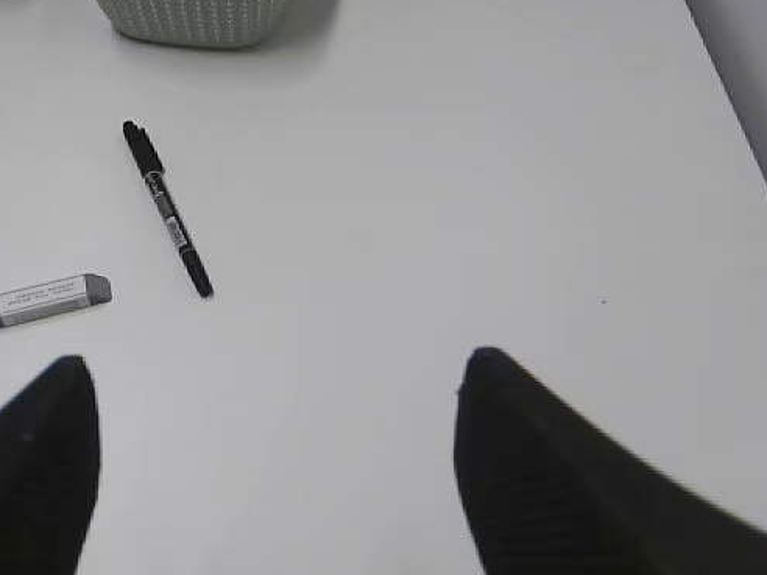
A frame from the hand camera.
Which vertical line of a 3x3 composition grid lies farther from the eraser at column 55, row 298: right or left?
right
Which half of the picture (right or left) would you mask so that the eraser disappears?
left
